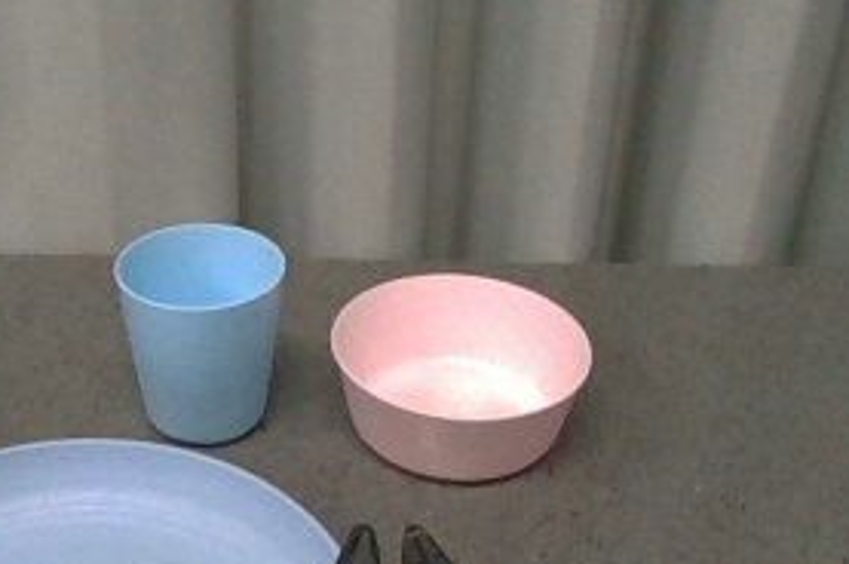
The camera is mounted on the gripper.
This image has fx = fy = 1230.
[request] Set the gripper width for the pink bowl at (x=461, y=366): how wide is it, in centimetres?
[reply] About 11.2 centimetres, judging by the image.
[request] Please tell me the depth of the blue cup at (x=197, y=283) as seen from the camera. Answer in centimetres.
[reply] About 59.1 centimetres.
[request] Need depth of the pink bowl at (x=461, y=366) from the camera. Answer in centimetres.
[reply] Its depth is about 61.7 centimetres.
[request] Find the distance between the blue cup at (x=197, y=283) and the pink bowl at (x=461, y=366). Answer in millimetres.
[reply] 141 millimetres or so.
